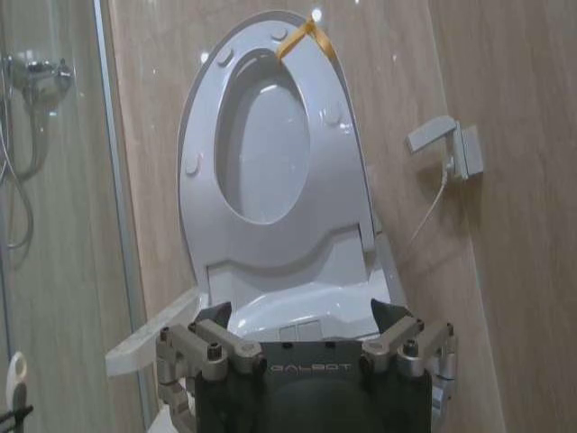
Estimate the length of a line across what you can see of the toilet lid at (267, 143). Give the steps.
Actual span ≈ 36.3 cm
Edge pixels: (179, 164), (354, 124)
Span in pixels = √((354 − 179)² + (164 − 124)²) = 180 px
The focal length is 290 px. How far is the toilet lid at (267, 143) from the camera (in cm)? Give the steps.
Depth = focal length × actual span ÷ span in pixels = 290 × 36.3 ÷ 180 = 58.5 cm
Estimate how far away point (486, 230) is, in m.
0.710
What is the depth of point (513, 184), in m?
0.567
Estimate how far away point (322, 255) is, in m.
0.540
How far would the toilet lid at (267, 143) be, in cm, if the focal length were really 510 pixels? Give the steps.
Depth = focal length × actual span ÷ span in pixels = 510 × 36.3 ÷ 180 = 102.8 cm
